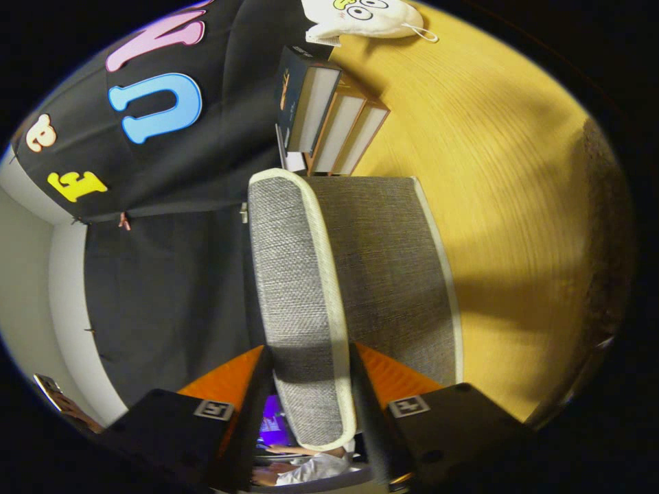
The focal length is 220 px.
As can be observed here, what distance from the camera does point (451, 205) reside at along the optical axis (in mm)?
193

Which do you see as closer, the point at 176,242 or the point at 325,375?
the point at 325,375

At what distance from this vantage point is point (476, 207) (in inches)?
6.49

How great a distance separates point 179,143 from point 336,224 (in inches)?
31.71

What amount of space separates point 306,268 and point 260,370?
0.232 ft

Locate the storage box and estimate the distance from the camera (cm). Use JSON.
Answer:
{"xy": [389, 274], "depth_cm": 18.0}

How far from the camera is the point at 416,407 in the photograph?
5.6 centimetres

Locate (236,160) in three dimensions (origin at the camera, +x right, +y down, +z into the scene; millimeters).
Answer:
(-361, -397, 780)

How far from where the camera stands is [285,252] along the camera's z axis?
0.131m

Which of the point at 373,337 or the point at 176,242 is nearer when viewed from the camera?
the point at 373,337

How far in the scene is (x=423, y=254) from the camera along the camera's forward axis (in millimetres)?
199

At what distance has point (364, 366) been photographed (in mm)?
101

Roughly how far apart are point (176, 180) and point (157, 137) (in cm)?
28.1

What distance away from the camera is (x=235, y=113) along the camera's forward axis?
557mm

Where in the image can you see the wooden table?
(506, 206)

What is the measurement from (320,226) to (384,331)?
4.23 inches

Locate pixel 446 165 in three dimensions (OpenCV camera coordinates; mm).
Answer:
(116, -93, 186)

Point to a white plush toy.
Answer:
(365,17)

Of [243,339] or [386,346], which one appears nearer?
[386,346]

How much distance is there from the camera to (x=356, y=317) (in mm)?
159
